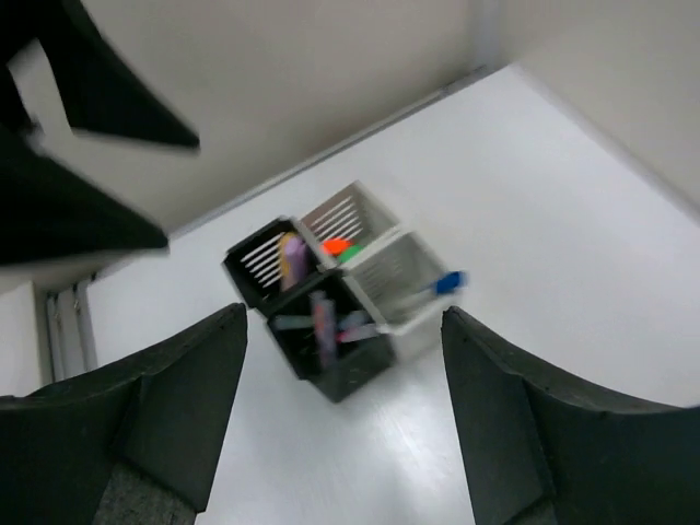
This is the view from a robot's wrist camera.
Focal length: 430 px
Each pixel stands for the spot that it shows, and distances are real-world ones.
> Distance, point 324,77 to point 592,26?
12.8 inches
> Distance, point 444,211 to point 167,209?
15.5 inches
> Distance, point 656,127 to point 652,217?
3.9 inches
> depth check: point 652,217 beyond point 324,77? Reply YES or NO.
NO
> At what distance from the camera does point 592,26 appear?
18.5 inches
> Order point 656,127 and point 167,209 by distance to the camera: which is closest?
point 656,127
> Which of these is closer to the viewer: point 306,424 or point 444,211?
point 306,424
